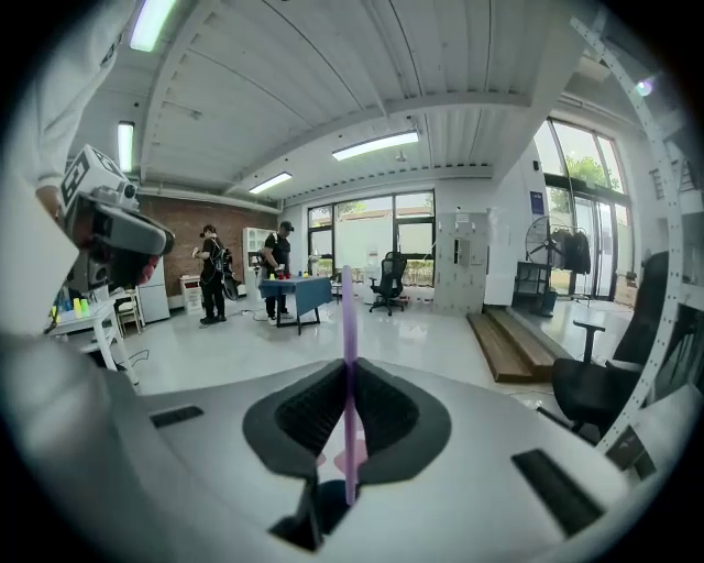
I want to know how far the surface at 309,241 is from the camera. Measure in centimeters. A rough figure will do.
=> That's 470 cm.
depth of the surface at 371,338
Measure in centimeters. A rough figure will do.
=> The surface at 371,338 sits about 207 cm away.
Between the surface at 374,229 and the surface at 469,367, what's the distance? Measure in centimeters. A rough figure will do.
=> It's about 332 cm.
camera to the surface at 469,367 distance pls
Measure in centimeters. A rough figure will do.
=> It's about 130 cm away.
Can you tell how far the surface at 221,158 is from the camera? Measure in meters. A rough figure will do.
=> It's about 2.07 m away.
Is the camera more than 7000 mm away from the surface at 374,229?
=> no
